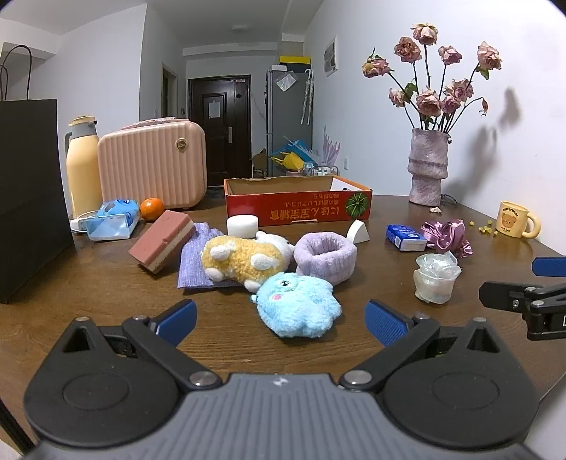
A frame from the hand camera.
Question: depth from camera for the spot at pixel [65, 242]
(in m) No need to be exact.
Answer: 0.43 m

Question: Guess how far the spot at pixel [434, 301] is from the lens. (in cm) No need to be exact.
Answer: 28 cm

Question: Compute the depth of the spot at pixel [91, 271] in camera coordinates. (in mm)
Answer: 361 mm

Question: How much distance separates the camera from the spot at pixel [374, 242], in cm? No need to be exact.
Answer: 48 cm

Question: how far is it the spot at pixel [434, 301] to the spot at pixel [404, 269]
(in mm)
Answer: 105 mm

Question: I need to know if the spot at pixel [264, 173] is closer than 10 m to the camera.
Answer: Yes

